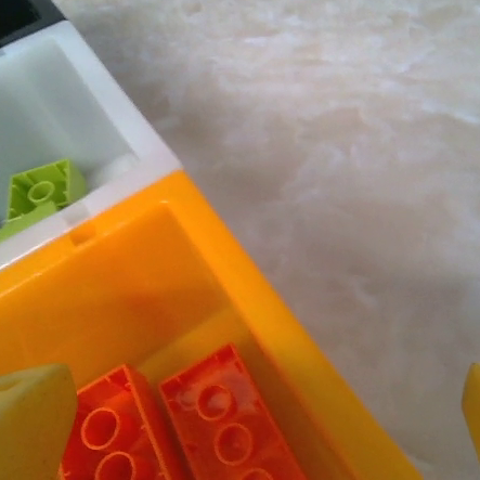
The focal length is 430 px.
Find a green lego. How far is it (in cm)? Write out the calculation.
Pixel: (56, 182)
Edge pixels: (10, 199), (83, 178)
Size in the image = √((83 − 10)² + (199 − 178)²) = 76 px
Physical size ≈ 3.7 cm
Depth = focal length × physical size ÷ size in the image = 430 × 3.7 ÷ 76 = 20.9 cm
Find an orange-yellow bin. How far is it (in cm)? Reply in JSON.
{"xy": [151, 285], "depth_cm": 14.4}
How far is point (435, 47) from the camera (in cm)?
27.0
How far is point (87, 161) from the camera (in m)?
0.239
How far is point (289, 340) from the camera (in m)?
0.098
